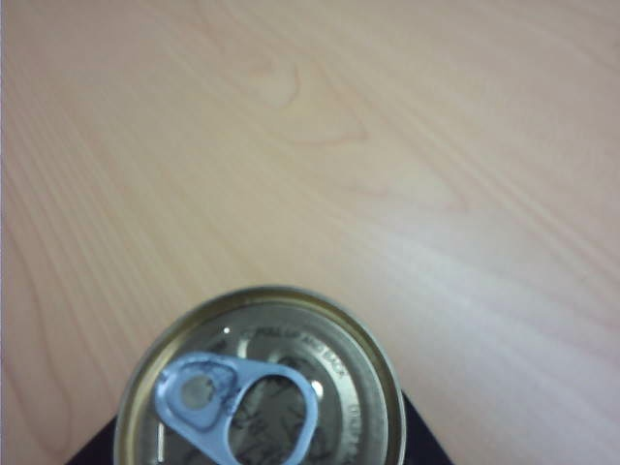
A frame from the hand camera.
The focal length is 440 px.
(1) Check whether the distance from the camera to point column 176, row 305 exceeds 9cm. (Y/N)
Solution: Y.
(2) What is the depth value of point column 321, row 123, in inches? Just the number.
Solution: 10.5
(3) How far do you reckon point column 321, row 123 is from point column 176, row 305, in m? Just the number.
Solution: 0.136
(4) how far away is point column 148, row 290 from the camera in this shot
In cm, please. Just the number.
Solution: 21.1
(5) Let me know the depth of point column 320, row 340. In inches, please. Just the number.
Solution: 3.6
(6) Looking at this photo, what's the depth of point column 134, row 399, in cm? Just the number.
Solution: 8.7
